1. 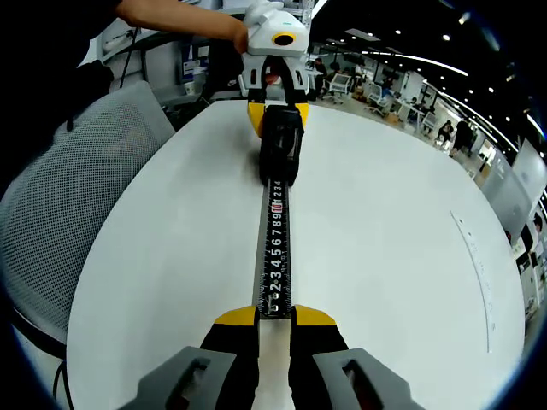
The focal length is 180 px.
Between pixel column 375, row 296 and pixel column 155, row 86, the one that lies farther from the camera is pixel column 155, row 86.
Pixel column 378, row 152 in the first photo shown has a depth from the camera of 31.0 centimeters.
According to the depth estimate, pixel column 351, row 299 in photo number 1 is 13.4 centimeters from the camera.
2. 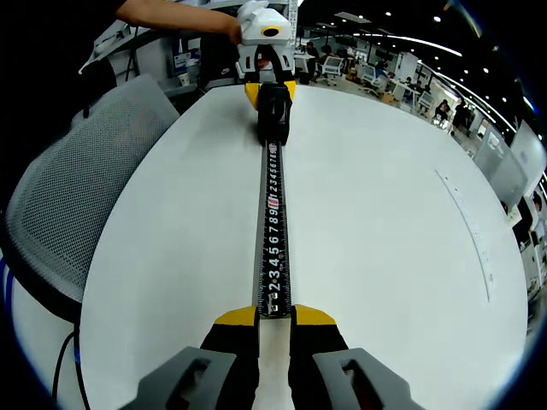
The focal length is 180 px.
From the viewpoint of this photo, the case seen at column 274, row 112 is 21.8 centimeters away.
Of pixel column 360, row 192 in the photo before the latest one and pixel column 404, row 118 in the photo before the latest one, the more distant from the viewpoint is pixel column 404, row 118 in the photo before the latest one.
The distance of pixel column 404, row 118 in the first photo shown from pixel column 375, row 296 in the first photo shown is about 506.3 centimeters.
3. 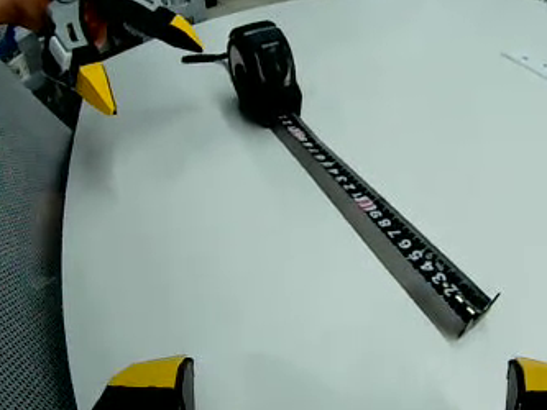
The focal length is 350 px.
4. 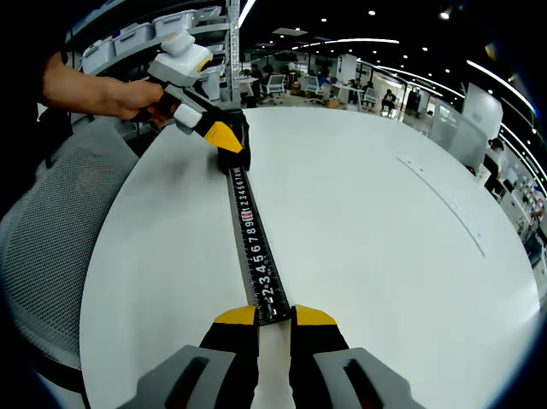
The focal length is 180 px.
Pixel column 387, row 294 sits 13.0 centimeters from the camera.
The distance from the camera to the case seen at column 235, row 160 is 24.1 centimeters.
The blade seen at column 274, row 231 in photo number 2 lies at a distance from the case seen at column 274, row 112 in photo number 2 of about 16.9 centimeters.
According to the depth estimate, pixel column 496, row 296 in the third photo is 15.1 centimeters from the camera.
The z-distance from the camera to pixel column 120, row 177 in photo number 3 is 30.3 centimeters.
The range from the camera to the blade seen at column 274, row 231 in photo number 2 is 15.7 centimeters.
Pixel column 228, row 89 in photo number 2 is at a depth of 46.5 centimeters.
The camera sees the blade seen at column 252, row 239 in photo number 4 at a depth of 15.7 centimeters.
